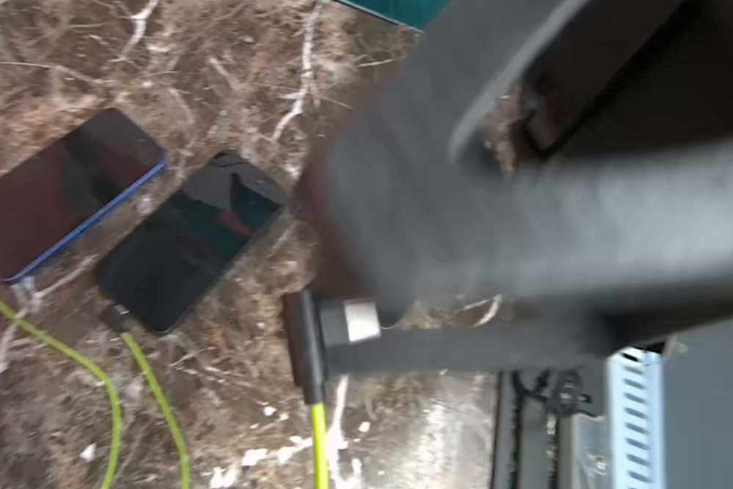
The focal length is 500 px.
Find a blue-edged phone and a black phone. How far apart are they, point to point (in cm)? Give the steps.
Blue-edged phone: at (37, 208), depth ~ 35.8 cm
Black phone: at (185, 244), depth ~ 37.0 cm
Difference in the image plane ~ 10.6 cm
Depth difference = 37.0 - 35.8 = 1.2 cm
Total distance = sqrt(difference in the image plane**2 + depth difference**2) = sqrt(10.6**2 + 1.2**2) = 10.7 cm
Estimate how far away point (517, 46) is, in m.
0.050
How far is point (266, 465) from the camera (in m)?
0.317
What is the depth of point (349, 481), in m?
0.323
